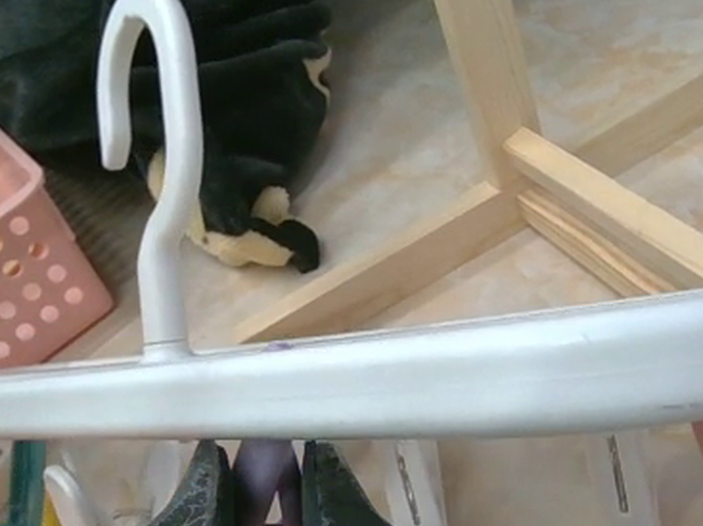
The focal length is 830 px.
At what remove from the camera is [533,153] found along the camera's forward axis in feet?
1.06

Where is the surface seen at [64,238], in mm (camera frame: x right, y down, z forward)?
(-138, -12, 393)

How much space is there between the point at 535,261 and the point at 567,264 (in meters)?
0.01

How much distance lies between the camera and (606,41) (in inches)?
17.79

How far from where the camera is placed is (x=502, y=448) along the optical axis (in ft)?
0.91

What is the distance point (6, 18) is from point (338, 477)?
382 mm

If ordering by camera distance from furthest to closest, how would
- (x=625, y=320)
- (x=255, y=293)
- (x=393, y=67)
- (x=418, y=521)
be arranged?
(x=393, y=67) → (x=255, y=293) → (x=418, y=521) → (x=625, y=320)

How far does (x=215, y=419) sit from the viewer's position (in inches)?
4.59

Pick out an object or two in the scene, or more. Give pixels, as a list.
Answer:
- hanger [454,375]

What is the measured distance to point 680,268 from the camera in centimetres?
26.0

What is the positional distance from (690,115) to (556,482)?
7.33 inches

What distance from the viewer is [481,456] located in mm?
279

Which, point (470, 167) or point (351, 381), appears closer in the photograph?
point (351, 381)

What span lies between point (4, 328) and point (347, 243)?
0.558 ft

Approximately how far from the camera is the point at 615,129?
0.36 m

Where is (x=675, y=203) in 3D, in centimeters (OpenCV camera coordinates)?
(12.8, -2.3, 34.0)

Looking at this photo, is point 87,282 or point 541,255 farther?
point 87,282

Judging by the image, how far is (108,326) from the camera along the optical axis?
1.369 feet
